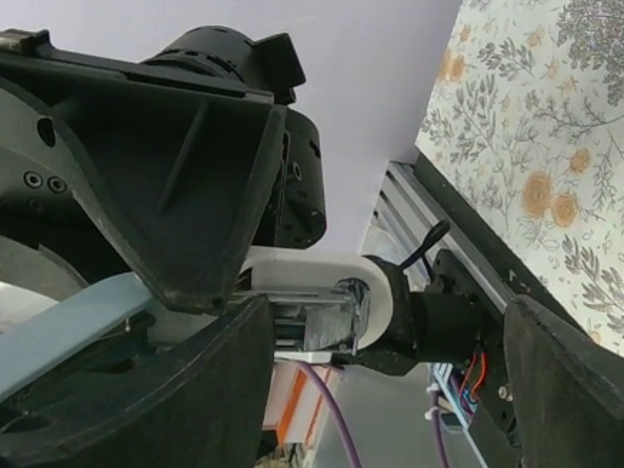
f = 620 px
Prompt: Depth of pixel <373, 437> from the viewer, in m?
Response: Pixel <373, 437> sits about 0.756 metres away.

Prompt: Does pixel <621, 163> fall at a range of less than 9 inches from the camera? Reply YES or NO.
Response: NO.

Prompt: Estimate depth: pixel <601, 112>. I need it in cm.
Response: Around 43.0 centimetres.

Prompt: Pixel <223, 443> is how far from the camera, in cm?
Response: Looks like 10.7 centimetres.

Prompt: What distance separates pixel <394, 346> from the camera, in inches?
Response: 19.1 inches, roughly.

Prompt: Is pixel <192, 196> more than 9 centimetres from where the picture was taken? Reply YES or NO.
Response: YES.

